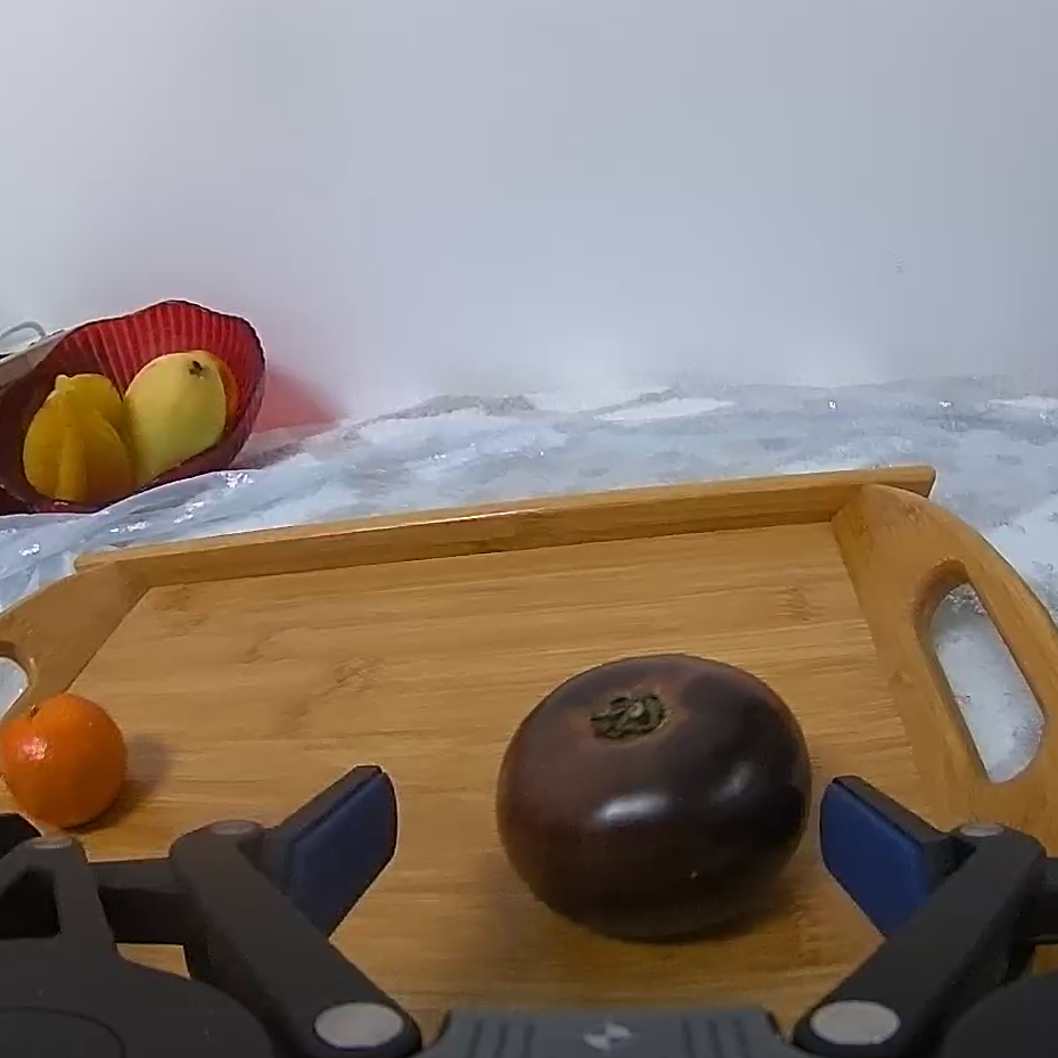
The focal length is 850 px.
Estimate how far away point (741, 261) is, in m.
0.587
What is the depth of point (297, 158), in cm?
57.0
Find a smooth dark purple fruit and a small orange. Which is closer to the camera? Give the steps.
Smooth dark purple fruit: at (655, 784), depth ~ 14.9 cm
Small orange: at (60, 757), depth ~ 20.0 cm
Comparison: 14.9 < 20.0
Closer: smooth dark purple fruit
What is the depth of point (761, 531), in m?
0.315
